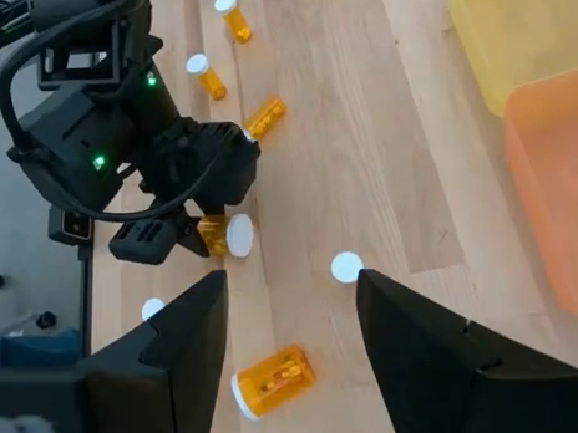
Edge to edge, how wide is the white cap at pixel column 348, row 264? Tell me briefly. 2.5 cm or so.
